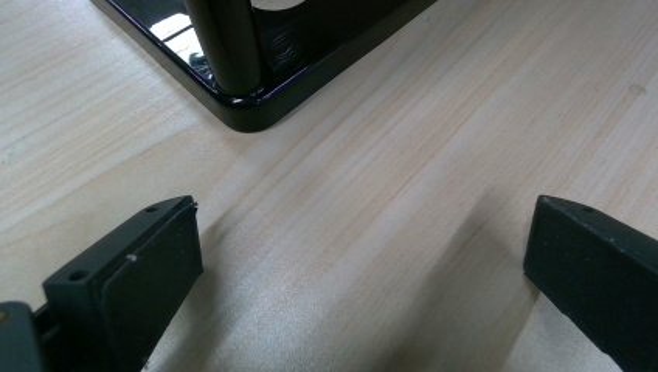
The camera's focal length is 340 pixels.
Euclidean the spot at 194,279–the spot at 615,343 (cm): 9.3
the spot at 185,262–the spot at 306,79 distance (cm): 7.1
distance camera to the spot at 306,79 (cm): 11.6
more distant of the spot at 160,143 / the spot at 508,31: spot at 508,31
